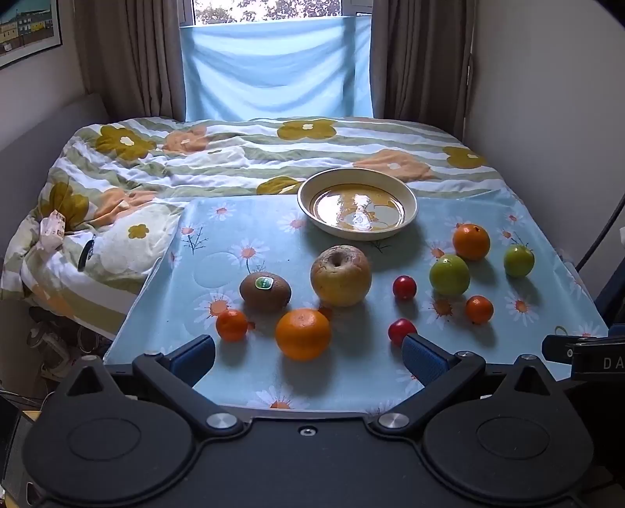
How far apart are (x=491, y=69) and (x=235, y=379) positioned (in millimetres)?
1618

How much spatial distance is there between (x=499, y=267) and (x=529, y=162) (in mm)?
911

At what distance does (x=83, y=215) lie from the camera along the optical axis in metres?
0.81

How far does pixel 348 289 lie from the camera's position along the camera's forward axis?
12.61 inches

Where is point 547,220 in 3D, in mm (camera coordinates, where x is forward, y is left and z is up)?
(840, -934, 198)

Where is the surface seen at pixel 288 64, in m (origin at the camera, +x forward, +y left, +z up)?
(1.367, 0.114, 1.190)

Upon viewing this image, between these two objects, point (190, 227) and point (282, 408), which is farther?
point (190, 227)

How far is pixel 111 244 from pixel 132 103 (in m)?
1.16

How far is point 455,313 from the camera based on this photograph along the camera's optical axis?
34.1 centimetres

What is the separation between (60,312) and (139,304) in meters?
0.72

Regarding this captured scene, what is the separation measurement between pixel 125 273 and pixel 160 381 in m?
0.76

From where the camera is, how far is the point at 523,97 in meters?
0.81

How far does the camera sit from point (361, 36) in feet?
4.06

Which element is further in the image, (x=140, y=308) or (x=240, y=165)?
(x=240, y=165)

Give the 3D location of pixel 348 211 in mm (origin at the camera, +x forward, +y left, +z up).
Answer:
(482, -68, 101)

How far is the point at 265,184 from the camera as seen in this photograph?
92.4 cm

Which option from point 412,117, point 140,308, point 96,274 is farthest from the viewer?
point 412,117

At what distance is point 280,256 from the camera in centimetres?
42.3

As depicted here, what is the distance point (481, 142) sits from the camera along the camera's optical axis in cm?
122.2

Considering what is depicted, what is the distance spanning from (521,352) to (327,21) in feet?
5.73

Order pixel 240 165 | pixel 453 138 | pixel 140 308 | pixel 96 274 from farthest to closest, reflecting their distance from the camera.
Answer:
pixel 453 138 → pixel 240 165 → pixel 96 274 → pixel 140 308

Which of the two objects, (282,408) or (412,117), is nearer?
(282,408)

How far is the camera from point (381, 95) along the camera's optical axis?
140.4cm
